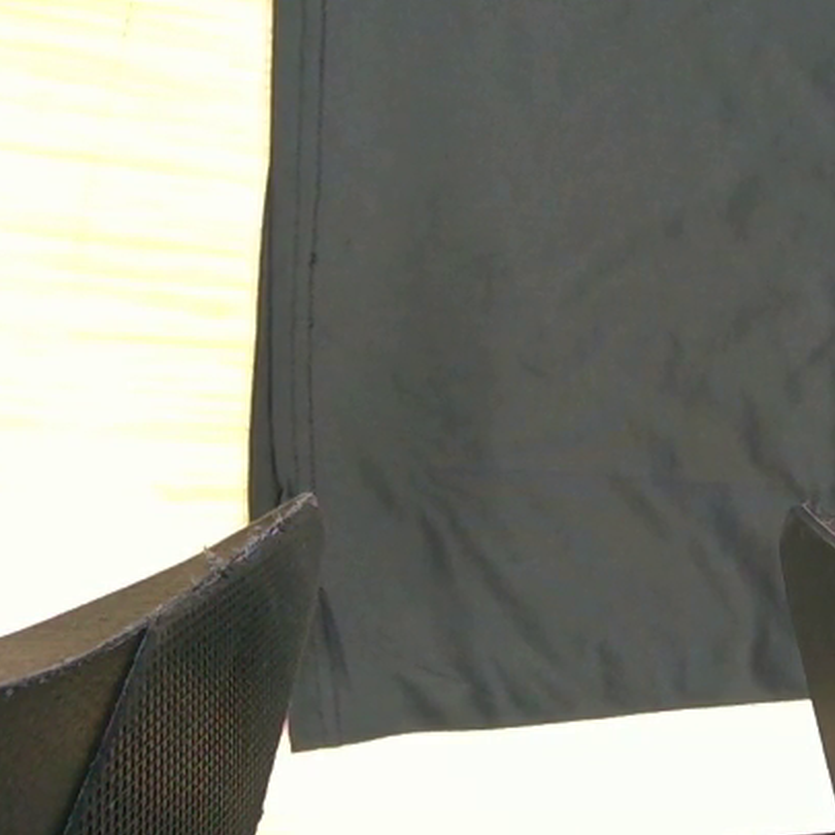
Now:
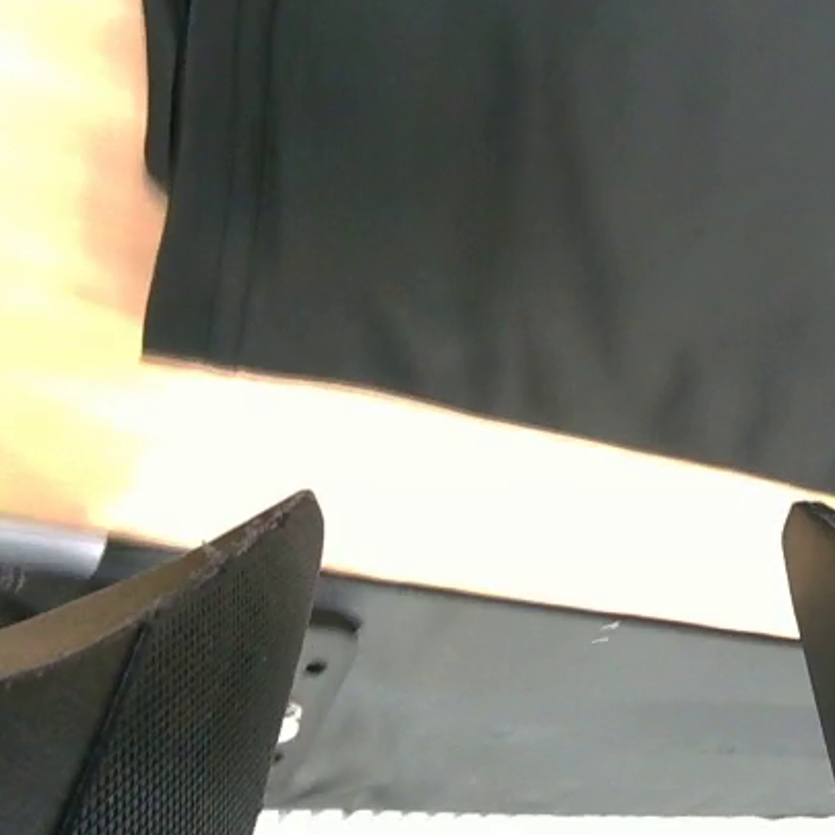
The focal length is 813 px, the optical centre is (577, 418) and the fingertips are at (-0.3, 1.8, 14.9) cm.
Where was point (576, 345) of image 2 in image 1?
[531, 662]
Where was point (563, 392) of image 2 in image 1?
[537, 695]
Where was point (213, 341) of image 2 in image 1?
[326, 733]
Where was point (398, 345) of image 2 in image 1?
[426, 698]
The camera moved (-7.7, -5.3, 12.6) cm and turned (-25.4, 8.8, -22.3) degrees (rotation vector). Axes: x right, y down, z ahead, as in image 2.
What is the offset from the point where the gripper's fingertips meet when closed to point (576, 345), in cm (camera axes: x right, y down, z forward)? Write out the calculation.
Same point in image 1: (531, 662)
Lens distortion: small
Without the rotation = (531, 662) rotated by (25.4, -8.8, 22.3) degrees = (388, 243)
Disparity in x = 388 - 576 = -188 px
Pixels from centre = 388 - 577 = -189 px
Depth = (focal length * move right - pixels from centre * move ahead) / disparity = (813 * (-7.7) - (-189) * 12.6) / (-188) = (-6260.1 - (-2381.4)) / (-188) = -3878.7 / (-188) = 20.6 cm
Right of the camera = (x - centre x) * depth / focal length = (576 - 577) * 20.6 / 813 = 0.0 cm
Down from the camera = (y - centre y) * depth / focal length = (345 - 418) * 20.6 / 813 = -1.8 cm
Offset = (right, down, depth) - fingertips = (0.0, -1.8, 20.6) - (-0.3, 1.8, 14.9) = (0.3, -3.6, 5.7) cm
Is that point where the fingertips would close? no
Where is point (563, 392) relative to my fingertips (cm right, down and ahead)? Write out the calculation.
Same point in image 1: (537, 695)
Lens distortion: small
Without the rotation = (537, 695) rotated by (25.4, -8.8, 22.3) degrees = (383, 275)
Disparity in x = 383 - 563 = -180 px
Pixels from centre = 383 - 577 = -194 px
Depth = (focal length * move right - pixels from centre * move ahead) / disparity = (813 * (-7.7) - (-194) * 12.6) / (-180) = (-6260.1 - (-2444.4)) / (-180) = -3815.7 / (-180) = 21.2 cm
Right of the camera = (x - centre x) * depth / focal length = (563 - 577) * 21.2 / 813 = -0.4 cm
Down from the camera = (y - centre y) * depth / focal length = (392 - 418) * 21.2 / 813 = -0.7 cm
Offset = (right, down, depth) - fingertips = (-0.4, -0.7, 21.2) - (-0.3, 1.8, 14.9) = (-0.1, -2.5, 6.3) cm
Is that point where the fingertips would close? no
